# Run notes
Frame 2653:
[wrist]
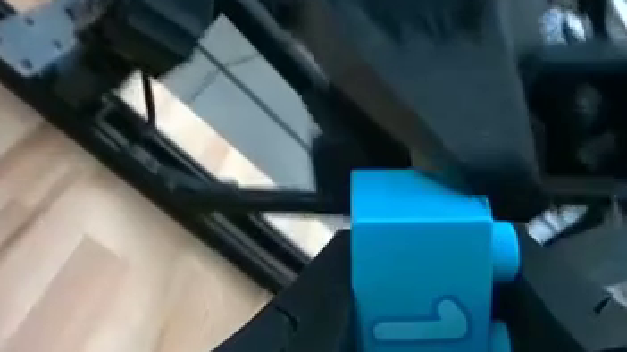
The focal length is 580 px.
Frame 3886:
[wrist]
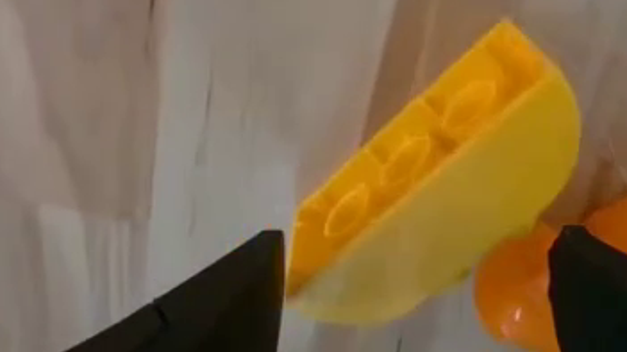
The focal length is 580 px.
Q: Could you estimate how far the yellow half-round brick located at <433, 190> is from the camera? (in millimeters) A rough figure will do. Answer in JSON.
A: {"answer_mm": 97}
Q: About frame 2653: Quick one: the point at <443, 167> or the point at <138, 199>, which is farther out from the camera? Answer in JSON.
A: {"answer": "point at <138, 199>"}
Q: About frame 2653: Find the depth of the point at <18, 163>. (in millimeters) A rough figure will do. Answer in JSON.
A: {"answer_mm": 481}
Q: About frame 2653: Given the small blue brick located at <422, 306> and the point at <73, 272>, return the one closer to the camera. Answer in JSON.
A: {"answer": "small blue brick located at <422, 306>"}
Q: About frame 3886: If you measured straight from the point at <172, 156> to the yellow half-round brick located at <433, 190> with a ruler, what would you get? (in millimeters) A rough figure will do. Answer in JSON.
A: {"answer_mm": 63}
